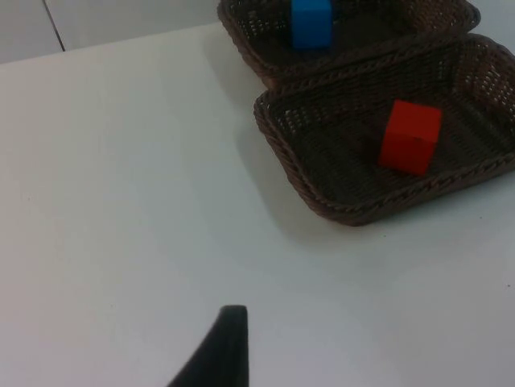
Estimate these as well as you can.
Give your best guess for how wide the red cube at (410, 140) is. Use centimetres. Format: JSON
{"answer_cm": 4.9}

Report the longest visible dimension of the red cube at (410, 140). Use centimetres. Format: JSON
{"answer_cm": 6.9}

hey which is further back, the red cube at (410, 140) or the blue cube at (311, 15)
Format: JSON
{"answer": "blue cube"}

